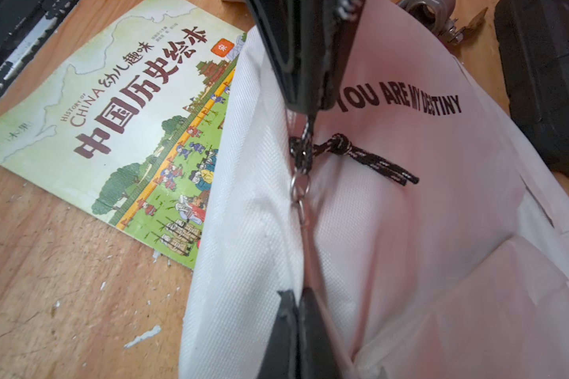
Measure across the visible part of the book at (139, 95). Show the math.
Real size ≈ 19.5 cm
Endpoints: (78, 207), (190, 3)
Size in the image = √((190 - 78)² + (207 - 3)²) = 233 px
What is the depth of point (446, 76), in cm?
23.2
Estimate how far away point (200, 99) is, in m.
0.218
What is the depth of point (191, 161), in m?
0.195
